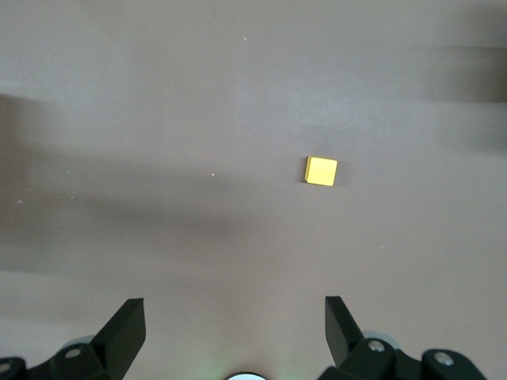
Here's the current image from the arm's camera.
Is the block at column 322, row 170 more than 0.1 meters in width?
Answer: nope
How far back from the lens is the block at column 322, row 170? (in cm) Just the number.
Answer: 58.6
